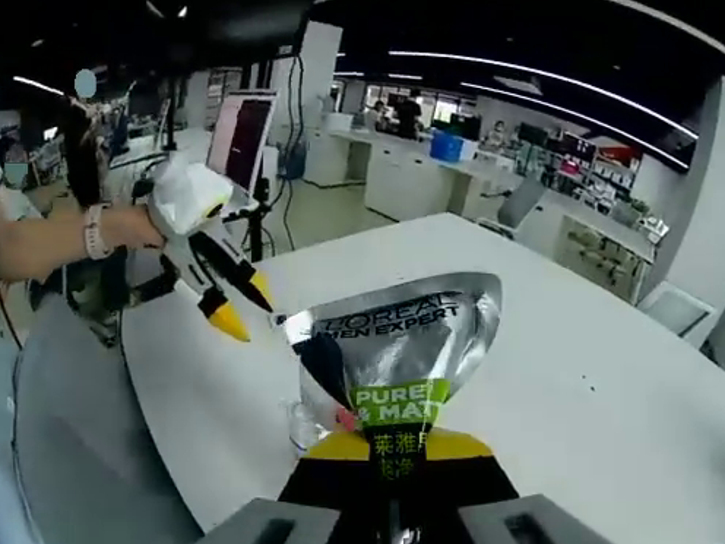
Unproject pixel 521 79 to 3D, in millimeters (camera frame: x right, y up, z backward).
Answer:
(2582, 3396, -4033)

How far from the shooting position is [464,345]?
106 mm

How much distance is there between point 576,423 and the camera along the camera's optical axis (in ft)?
1.174

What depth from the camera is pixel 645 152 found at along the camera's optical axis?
3.362 meters

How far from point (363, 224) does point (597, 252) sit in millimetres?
2975

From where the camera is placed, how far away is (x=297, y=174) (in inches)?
154.36

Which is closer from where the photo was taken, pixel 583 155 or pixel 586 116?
pixel 583 155

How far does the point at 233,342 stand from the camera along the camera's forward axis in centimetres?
45.3

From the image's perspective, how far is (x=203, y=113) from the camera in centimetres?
439.6

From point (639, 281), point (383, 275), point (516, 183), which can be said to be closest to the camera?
point (383, 275)

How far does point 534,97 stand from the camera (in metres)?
4.425

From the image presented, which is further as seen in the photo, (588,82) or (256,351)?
(588,82)

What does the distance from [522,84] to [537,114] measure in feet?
2.245

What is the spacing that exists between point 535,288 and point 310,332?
2.573ft

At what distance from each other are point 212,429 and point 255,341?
16.9 centimetres

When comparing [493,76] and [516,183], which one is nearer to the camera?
[516,183]

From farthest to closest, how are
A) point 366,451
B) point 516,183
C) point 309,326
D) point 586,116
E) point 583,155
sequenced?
point 586,116, point 583,155, point 516,183, point 309,326, point 366,451

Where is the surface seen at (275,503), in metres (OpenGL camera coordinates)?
(-0.024, -0.056, -0.059)

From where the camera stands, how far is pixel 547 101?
429.7 centimetres

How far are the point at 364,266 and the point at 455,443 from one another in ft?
2.075

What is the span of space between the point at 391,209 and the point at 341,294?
2.609 m

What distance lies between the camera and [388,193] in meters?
3.065

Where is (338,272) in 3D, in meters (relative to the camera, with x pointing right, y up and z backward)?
(-0.053, -0.001, -0.675)
